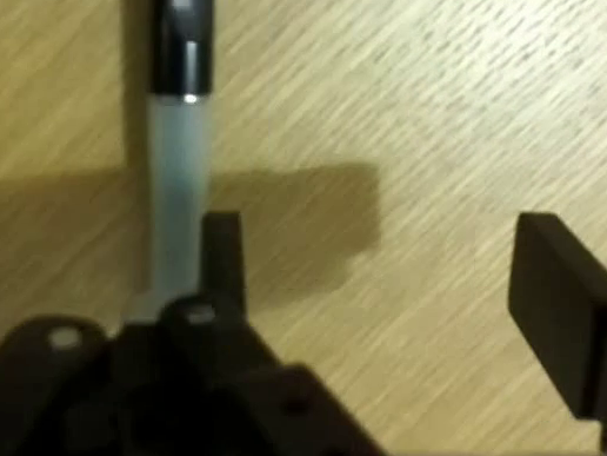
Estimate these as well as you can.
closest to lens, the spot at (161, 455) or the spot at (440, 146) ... spot at (161, 455)
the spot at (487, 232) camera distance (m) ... 0.213
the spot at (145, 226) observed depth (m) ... 0.191
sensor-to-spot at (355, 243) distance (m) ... 0.206
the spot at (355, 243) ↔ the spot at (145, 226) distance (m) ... 0.050
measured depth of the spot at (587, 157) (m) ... 0.214
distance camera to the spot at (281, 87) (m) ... 0.190
